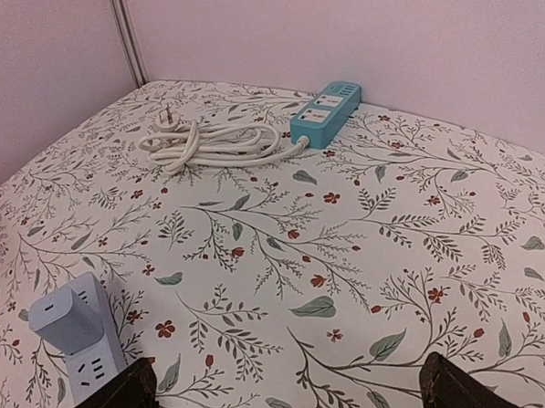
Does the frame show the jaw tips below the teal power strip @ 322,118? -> Yes.
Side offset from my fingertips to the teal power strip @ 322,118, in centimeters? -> It comes to 4.9 cm right.
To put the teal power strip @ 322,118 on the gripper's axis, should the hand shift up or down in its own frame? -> It's up.
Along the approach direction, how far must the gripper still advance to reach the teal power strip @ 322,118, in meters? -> Around 0.332 m forward.
